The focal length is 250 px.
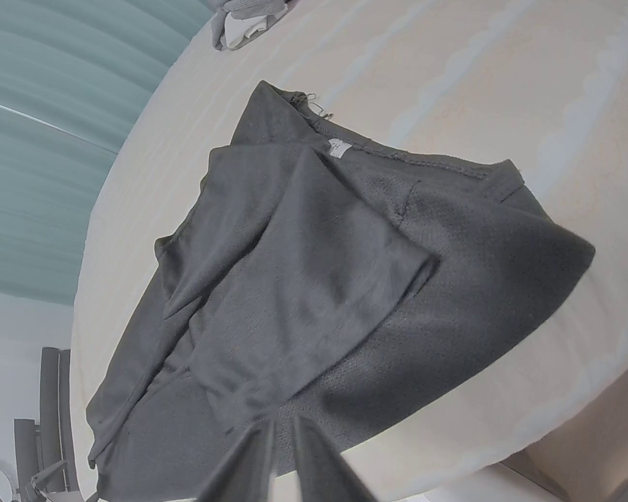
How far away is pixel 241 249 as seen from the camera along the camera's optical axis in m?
0.162

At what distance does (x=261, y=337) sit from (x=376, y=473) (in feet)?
0.291

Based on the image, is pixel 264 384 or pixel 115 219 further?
pixel 115 219

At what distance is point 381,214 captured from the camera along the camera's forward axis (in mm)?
116

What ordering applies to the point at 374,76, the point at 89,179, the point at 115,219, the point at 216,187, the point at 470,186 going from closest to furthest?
1. the point at 470,186
2. the point at 374,76
3. the point at 216,187
4. the point at 115,219
5. the point at 89,179

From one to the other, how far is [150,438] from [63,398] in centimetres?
230.3

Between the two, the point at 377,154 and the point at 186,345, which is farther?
the point at 186,345

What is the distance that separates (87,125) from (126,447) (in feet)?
5.534

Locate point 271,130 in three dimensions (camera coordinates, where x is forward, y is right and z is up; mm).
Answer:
(184, -30, 92)

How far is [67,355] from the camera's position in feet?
4.612

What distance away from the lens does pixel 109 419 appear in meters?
0.223

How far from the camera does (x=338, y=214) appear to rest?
0.410ft

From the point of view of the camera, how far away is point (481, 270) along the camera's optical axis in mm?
85

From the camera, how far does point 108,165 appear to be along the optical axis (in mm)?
1266

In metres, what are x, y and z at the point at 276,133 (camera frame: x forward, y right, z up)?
(0.180, -0.025, 0.088)

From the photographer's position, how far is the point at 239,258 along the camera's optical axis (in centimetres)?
16.4

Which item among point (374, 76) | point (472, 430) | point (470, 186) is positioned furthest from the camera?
point (374, 76)

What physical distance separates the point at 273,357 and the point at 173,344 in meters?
0.125

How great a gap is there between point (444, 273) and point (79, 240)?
2.276m

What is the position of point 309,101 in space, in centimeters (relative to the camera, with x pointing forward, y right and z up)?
(19.4, -0.1, 12.2)

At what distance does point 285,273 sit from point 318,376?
0.053 m

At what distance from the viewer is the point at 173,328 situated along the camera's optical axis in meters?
0.182
